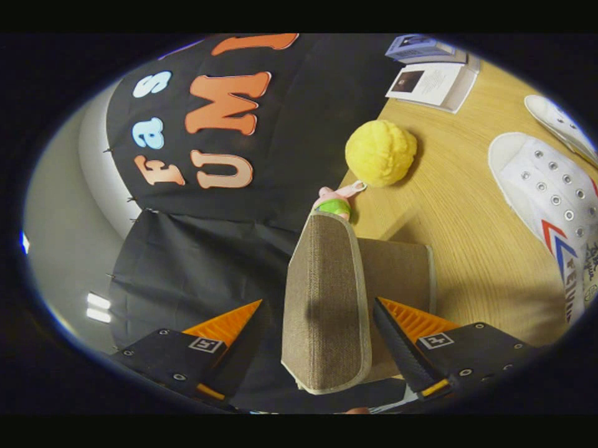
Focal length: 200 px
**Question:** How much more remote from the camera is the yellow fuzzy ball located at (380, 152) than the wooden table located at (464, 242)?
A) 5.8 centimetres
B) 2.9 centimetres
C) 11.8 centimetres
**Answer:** C) 11.8 centimetres

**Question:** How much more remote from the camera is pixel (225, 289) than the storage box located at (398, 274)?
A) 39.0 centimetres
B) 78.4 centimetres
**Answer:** B) 78.4 centimetres

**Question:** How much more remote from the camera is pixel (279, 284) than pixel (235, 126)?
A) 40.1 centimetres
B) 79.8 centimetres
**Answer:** A) 40.1 centimetres

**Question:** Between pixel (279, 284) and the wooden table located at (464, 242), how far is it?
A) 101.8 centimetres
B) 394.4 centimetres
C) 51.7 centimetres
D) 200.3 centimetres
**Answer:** A) 101.8 centimetres

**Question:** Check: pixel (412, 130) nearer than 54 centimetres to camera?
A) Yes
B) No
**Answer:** A) Yes

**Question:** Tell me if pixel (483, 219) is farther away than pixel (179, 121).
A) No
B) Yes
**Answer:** A) No

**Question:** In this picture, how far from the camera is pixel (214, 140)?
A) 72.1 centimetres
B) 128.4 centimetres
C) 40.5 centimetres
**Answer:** A) 72.1 centimetres

